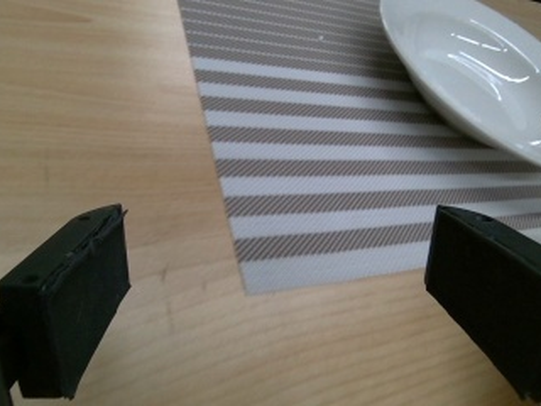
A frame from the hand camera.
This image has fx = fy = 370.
So how far away from us is the surface at (x=198, y=26) in this picture in cm? Leave out the unit.
Answer: 24.0
Please tell me the depth of the surface at (x=366, y=203) as seen from the camera. Give it in cm. Leave out the unit.
Answer: 20.9
How far would I have to move to get from the surface at (x=198, y=26) to the surface at (x=210, y=322) in a straight line in cm? Leave out the unit.
Answer: 19.3
